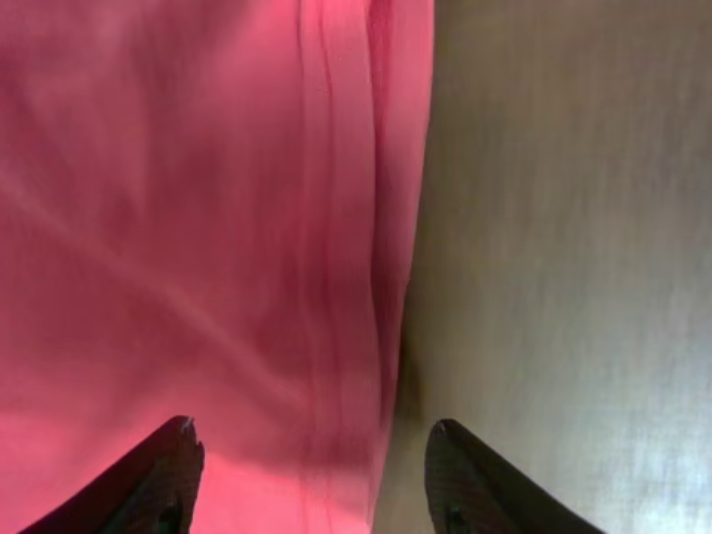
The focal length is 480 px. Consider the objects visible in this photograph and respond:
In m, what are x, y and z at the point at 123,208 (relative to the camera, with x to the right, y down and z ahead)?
(-0.055, -0.014, 0.109)

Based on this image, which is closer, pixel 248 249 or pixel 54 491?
pixel 248 249

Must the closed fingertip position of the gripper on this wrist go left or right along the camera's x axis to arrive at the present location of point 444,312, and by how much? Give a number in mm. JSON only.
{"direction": "right", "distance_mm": 27}

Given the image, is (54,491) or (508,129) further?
(54,491)

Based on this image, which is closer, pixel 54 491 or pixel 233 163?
pixel 233 163

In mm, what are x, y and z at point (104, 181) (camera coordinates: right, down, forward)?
(-59, -20, 108)

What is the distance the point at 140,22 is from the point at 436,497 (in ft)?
0.374

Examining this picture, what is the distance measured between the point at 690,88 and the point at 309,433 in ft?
0.335

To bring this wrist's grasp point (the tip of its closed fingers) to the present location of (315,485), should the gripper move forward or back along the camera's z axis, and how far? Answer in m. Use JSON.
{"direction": "forward", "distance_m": 0.021}

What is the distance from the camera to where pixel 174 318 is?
0.112 meters

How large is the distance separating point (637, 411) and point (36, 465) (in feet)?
0.501

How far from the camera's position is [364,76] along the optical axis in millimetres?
97

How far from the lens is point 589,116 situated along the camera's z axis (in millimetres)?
94

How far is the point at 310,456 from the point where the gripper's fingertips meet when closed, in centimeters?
2.1

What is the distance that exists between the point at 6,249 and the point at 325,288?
85 mm

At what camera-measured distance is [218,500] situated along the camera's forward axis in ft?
0.392

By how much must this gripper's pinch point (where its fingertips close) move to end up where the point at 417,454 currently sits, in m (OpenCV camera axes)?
(0.023, 0.008, 0.015)

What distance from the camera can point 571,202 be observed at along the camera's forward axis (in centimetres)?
9.7

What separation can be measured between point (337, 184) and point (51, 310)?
0.082m

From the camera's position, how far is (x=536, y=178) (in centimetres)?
9.7

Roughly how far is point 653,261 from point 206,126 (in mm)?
94

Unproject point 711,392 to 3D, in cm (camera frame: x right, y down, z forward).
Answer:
(6.8, 2.4, 9.8)

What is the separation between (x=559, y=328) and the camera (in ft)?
0.332

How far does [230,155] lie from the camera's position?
0.103m

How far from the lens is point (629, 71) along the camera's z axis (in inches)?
3.63
